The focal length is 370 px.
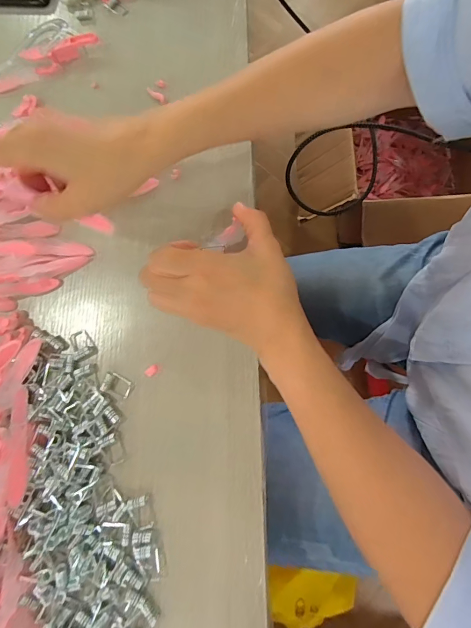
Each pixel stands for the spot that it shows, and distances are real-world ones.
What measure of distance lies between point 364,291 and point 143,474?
331 mm

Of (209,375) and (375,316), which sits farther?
(375,316)

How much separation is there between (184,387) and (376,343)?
0.291m

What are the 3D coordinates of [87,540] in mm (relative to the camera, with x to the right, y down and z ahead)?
(-103, 154, 312)

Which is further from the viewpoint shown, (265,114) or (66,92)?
(66,92)

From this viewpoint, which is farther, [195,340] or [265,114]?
[195,340]

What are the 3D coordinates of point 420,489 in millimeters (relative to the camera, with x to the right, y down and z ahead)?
(114, 102, 245)

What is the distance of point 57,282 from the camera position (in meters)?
0.337

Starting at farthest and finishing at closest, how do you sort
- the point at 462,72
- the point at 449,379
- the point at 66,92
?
the point at 66,92 → the point at 449,379 → the point at 462,72

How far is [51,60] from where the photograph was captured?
351 millimetres

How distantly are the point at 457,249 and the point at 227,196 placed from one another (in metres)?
0.198

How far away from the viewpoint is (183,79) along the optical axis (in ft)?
1.097

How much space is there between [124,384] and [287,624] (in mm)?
794

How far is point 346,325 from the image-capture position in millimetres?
525

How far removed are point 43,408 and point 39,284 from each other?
0.102 meters

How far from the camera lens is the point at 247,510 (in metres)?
0.305

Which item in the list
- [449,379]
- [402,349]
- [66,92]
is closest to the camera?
[449,379]

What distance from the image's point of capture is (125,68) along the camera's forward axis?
0.343 meters

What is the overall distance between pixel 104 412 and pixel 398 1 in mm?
368

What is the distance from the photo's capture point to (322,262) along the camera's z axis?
532 mm

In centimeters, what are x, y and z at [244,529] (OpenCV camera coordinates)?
(0.9, 14.8, 30.4)

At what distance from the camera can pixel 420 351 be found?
34.2cm

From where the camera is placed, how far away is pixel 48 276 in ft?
1.094
